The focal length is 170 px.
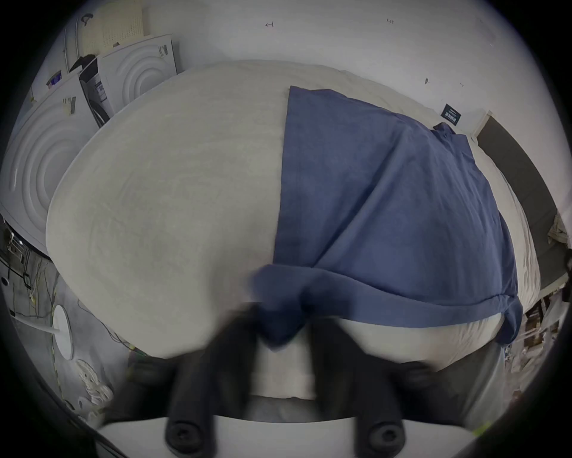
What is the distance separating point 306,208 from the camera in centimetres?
15.8

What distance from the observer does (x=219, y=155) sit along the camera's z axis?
7.19 inches

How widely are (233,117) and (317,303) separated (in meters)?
0.282

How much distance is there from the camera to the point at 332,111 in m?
0.263

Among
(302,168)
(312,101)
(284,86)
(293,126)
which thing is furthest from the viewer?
(284,86)

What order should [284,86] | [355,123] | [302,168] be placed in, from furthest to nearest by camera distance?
[284,86] → [355,123] → [302,168]

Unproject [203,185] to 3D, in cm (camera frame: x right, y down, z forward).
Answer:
(-8.7, -4.7, 16.1)

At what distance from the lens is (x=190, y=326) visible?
0.105 meters

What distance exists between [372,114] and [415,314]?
384mm

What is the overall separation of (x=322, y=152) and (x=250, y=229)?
0.445ft

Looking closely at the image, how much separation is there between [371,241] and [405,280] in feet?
0.177

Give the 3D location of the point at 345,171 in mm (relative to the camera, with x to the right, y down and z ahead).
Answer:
(70, -70, 186)

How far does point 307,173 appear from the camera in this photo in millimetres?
178

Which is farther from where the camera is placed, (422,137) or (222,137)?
(422,137)

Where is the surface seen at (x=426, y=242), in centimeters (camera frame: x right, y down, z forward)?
(16.5, 1.5, 15.5)

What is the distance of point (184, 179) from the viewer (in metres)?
0.164

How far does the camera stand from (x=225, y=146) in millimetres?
191

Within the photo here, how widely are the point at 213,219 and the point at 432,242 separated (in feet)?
0.805

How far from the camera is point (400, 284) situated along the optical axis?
13.3cm

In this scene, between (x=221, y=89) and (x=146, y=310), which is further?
(x=221, y=89)

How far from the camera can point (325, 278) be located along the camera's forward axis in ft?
0.398

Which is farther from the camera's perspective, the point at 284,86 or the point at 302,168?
the point at 284,86
